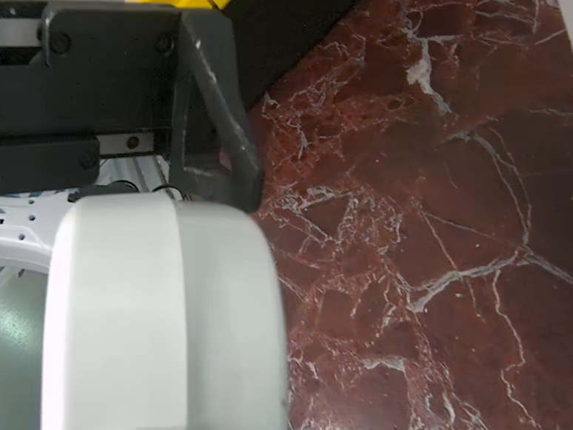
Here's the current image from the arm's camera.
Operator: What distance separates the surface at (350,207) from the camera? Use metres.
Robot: 0.466 m
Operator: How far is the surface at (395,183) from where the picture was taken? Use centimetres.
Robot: 45.6 cm
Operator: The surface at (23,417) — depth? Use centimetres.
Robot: 56.2 cm
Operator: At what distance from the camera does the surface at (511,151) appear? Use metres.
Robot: 0.418 m
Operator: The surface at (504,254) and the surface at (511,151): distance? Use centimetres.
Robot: 7.6 cm
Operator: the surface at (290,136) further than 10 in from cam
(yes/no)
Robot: Yes
